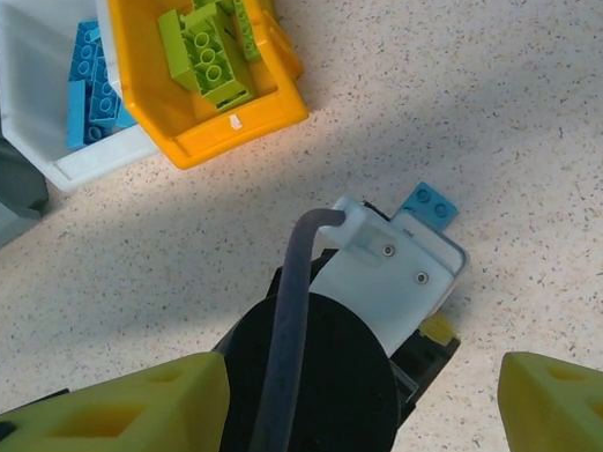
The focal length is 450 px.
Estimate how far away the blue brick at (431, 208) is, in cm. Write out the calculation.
Real size ≈ 3.5 cm
Opposite edges: (411, 194), (450, 222)
Apparent size = √((450 - 411)² + (222 - 194)²) = 48 px
Distance from the camera = focal length × real size / apparent size = 450 × 3.5 / 48 = 32.8 cm
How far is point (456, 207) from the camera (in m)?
0.327
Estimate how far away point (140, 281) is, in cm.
39.9
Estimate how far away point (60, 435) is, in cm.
6.2
